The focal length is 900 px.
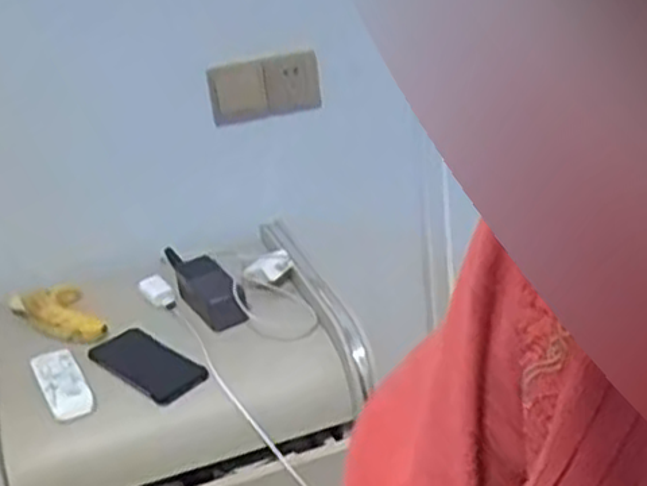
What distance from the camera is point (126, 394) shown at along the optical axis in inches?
42.08

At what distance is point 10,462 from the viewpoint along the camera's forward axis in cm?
100.4

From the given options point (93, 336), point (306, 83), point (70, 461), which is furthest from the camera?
point (306, 83)

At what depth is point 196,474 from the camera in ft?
3.452

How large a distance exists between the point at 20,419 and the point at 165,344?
21.2 centimetres

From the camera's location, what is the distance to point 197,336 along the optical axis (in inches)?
45.01

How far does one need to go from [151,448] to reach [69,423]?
9.9 cm

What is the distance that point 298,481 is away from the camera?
105.5 centimetres

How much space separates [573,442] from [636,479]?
0.067 feet

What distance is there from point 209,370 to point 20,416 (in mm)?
218

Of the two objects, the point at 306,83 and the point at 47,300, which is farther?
the point at 306,83

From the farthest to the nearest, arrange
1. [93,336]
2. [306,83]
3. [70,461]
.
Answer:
1. [306,83]
2. [93,336]
3. [70,461]

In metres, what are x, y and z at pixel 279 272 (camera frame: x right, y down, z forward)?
(-0.061, 0.041, 1.261)

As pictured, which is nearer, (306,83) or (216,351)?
(216,351)

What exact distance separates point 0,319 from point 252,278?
1.119 ft

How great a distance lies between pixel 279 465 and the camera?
1.056 metres

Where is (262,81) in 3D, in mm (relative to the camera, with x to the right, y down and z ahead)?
(-92, -241, 1350)

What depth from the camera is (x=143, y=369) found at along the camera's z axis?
3.650ft

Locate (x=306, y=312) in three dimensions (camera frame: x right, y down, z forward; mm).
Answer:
(-22, 92, 1198)

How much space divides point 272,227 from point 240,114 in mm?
186

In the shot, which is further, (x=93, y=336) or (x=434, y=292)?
(x=434, y=292)

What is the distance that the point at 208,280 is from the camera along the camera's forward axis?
118.2 centimetres

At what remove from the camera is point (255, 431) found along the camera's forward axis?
109.0 cm
